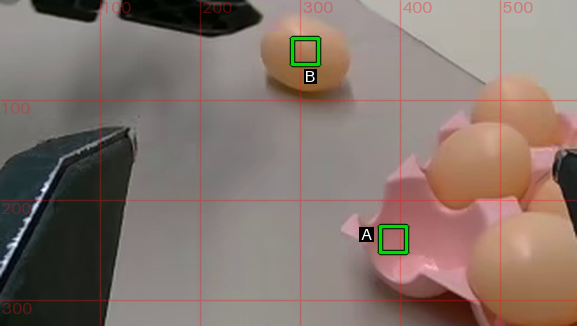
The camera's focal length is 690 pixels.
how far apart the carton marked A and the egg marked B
0.124 m.

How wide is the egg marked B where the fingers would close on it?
0.049 m.

